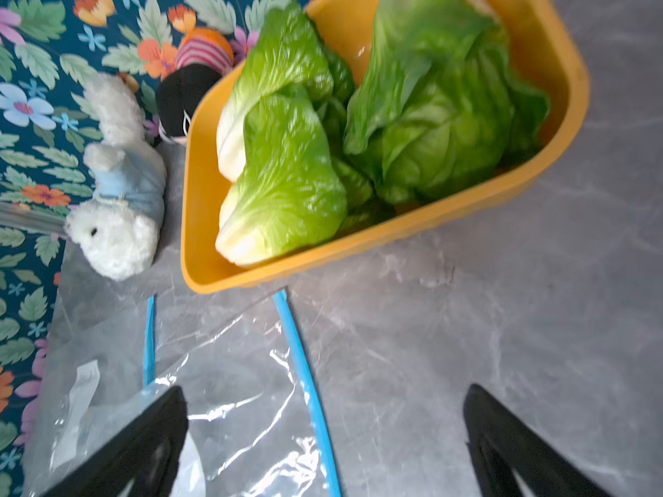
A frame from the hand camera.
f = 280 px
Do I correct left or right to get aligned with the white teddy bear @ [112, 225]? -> Horizontally, the white teddy bear @ [112, 225] is offset from the gripper to the left.
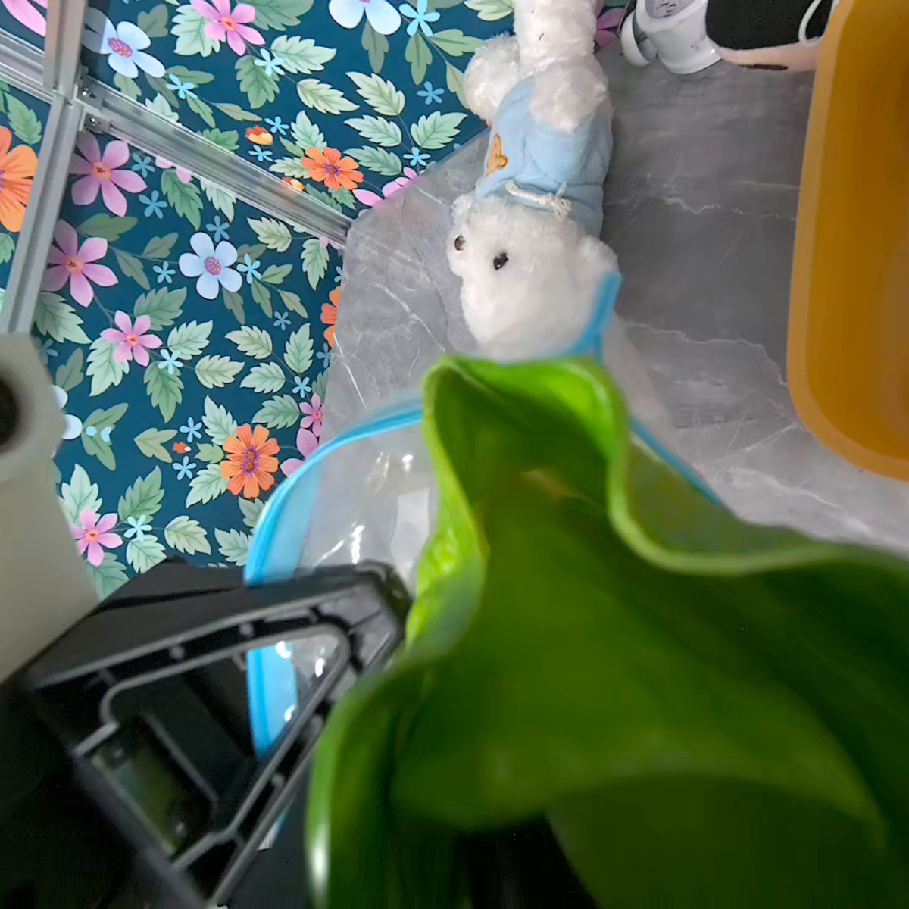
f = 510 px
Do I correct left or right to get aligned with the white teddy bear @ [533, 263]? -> Horizontally, the white teddy bear @ [533, 263] is offset from the gripper to the right.
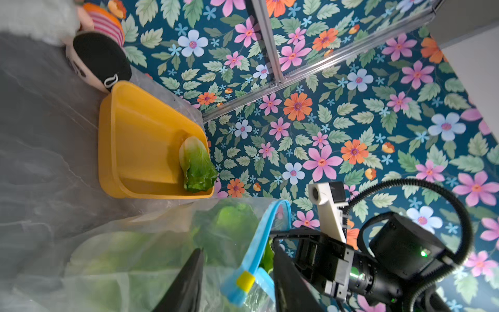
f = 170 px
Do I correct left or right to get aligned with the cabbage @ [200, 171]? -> Horizontally, the cabbage @ [200, 171] is offset from the gripper to the left.
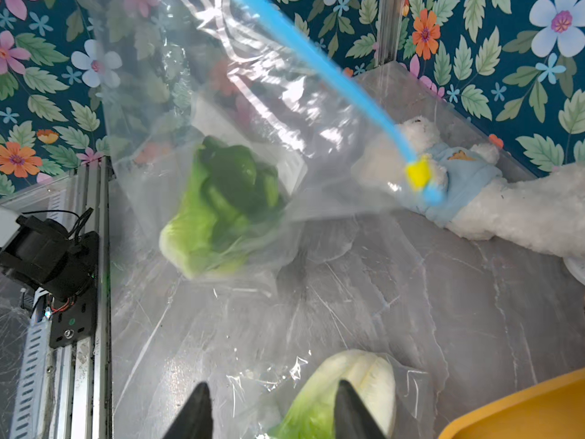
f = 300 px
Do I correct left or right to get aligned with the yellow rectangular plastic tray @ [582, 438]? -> Horizontally, the yellow rectangular plastic tray @ [582, 438] is offset from the gripper to the right.
